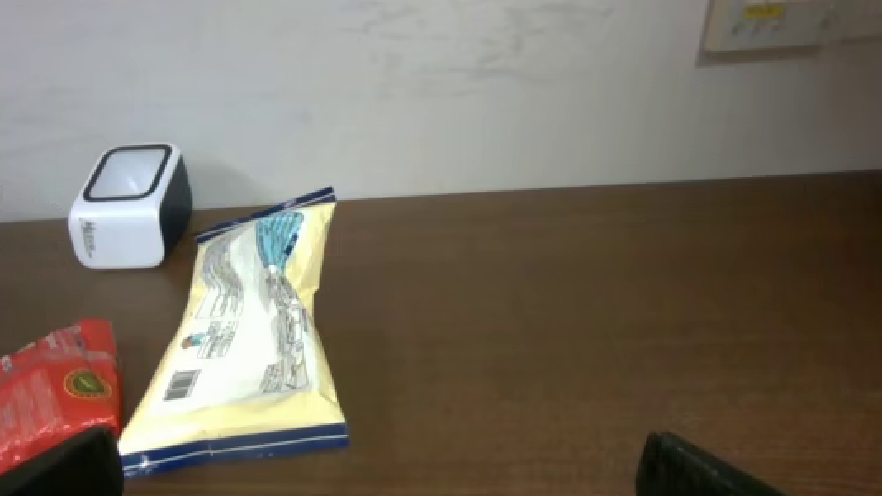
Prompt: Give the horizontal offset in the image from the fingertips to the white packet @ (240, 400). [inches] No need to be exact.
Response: left: 3 in

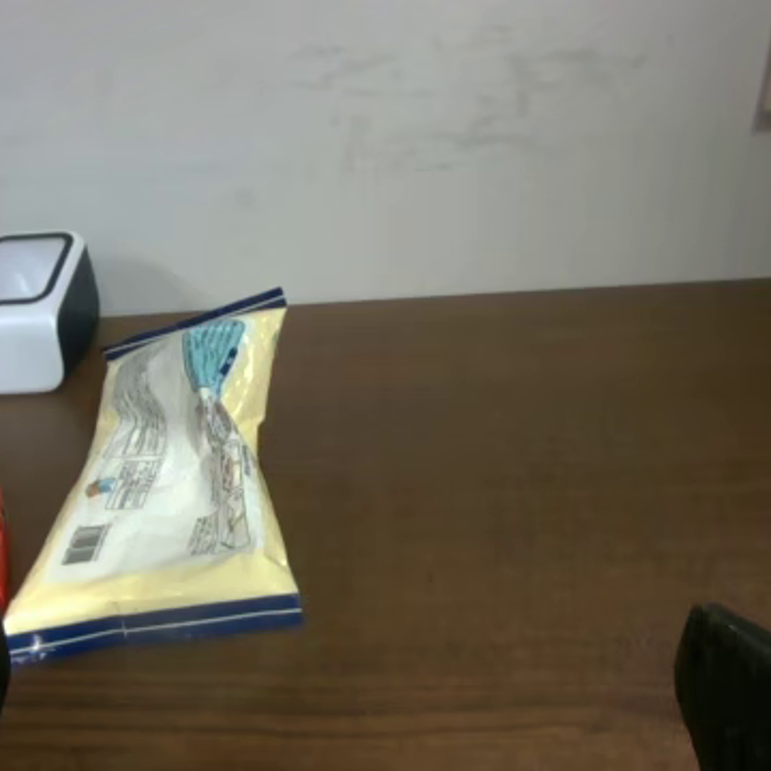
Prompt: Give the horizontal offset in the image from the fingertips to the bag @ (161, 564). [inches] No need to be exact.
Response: left: 3 in

